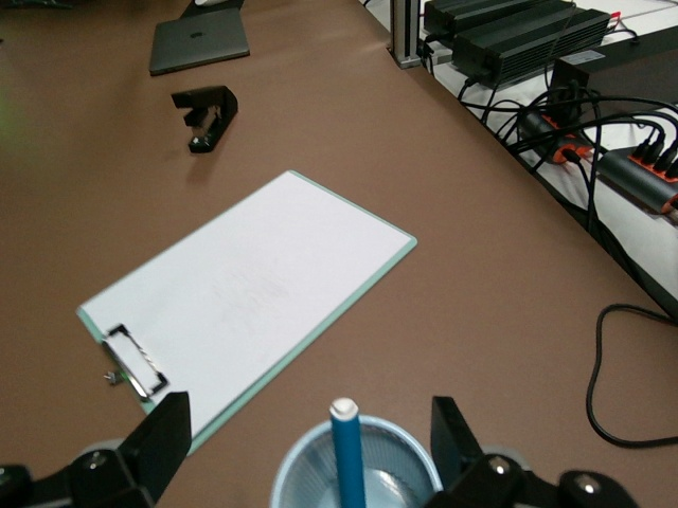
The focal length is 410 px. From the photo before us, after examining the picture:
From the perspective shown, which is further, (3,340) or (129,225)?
(129,225)

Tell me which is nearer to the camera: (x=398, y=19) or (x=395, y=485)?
(x=395, y=485)

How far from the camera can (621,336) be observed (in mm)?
355

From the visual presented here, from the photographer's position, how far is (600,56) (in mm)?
552

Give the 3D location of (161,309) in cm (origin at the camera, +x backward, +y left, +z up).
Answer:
(-42.4, 18.7, -5.6)

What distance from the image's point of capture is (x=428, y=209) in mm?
490

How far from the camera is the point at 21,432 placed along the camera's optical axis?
35.1cm

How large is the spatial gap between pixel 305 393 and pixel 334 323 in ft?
0.239

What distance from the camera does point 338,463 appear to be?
224 millimetres

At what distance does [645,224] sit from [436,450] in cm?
44.7

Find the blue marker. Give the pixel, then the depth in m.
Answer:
(346, 460), 0.222 m

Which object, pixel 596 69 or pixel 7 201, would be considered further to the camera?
pixel 7 201

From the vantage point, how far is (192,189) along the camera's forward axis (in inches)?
22.15

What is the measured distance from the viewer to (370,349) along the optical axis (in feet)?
1.217

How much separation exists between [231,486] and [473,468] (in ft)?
0.858

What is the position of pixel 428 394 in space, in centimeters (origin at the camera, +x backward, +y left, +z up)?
(-33.8, -7.2, -11.5)

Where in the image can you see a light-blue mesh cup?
[403, 450]

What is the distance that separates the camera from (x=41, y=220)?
0.551 meters

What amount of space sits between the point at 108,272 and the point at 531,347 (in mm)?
455
